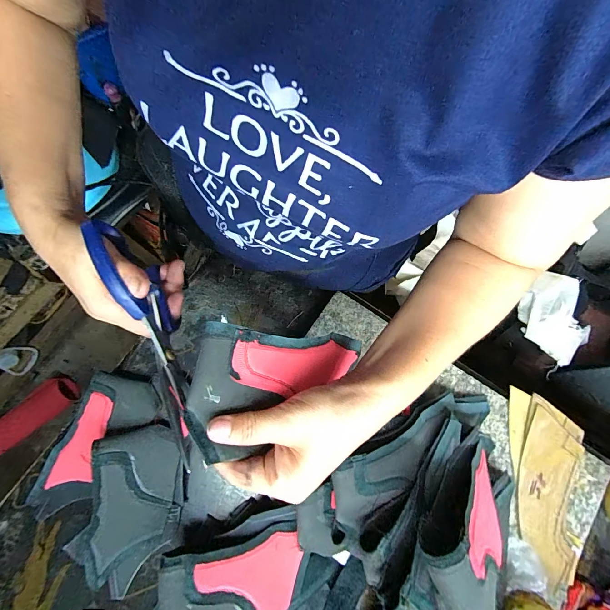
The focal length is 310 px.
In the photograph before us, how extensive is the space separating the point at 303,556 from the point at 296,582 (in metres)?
0.03

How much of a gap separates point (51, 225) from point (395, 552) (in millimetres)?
387

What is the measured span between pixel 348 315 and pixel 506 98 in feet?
0.99

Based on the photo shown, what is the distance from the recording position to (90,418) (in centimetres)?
37.6

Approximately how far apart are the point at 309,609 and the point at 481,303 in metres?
0.37

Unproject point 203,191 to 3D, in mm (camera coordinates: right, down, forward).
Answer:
(-98, -110, 297)

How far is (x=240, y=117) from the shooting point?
7.50 inches

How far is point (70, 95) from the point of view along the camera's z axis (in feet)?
0.90

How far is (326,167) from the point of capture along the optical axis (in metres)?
0.19

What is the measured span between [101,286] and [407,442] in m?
0.32

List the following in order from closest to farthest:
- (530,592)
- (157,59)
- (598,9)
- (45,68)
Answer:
(598,9) < (157,59) < (45,68) < (530,592)

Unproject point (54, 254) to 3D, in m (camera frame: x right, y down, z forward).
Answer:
(-0.186, -0.037, 0.227)

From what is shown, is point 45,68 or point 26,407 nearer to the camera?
point 45,68

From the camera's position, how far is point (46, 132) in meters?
0.25

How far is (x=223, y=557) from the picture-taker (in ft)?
1.05

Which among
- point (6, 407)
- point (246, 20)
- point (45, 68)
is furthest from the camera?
point (6, 407)

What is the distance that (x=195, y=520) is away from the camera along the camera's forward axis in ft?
1.23

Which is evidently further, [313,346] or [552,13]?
[313,346]

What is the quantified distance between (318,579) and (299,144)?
43.1 centimetres

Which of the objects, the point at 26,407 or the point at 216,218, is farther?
the point at 26,407

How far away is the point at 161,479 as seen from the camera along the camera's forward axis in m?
0.36

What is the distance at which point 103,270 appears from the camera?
0.682 ft

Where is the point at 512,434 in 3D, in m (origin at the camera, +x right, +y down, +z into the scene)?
(0.261, 0.163, 0.383)
